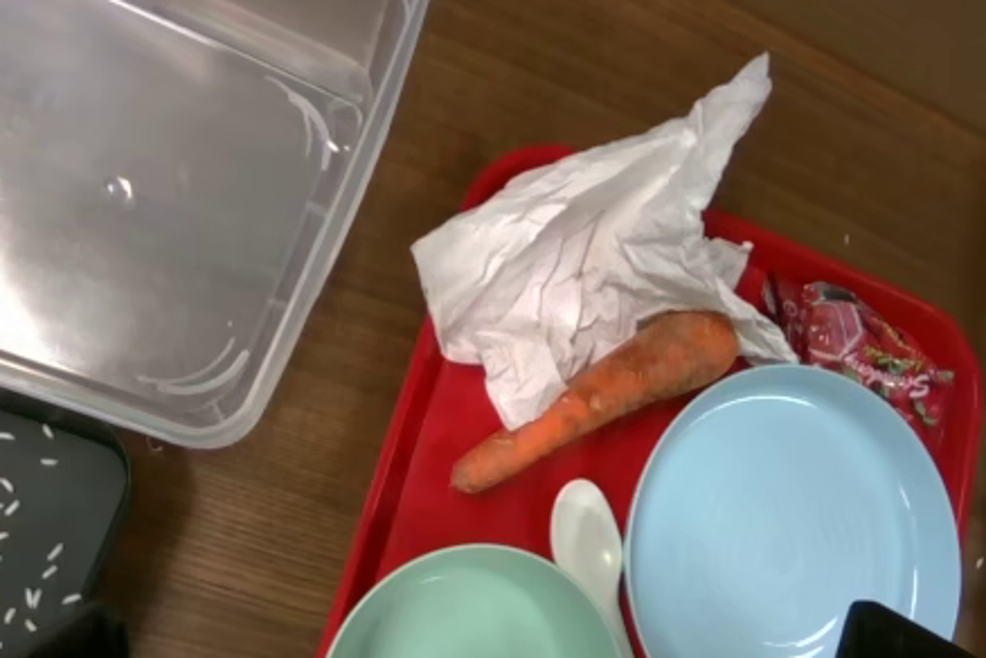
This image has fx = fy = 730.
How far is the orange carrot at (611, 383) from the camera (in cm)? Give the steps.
Real size ≈ 13.1 cm
Opposite edges: (469, 451), (732, 327)
Apparent size = √((732 − 469)² + (451 − 327)²) = 291 px
Distance = focal length × real size ÷ apparent size = 730 × 13.1 ÷ 291 = 32.9 cm
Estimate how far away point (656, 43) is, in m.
0.392
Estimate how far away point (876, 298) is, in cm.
38.8
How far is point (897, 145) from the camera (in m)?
0.425
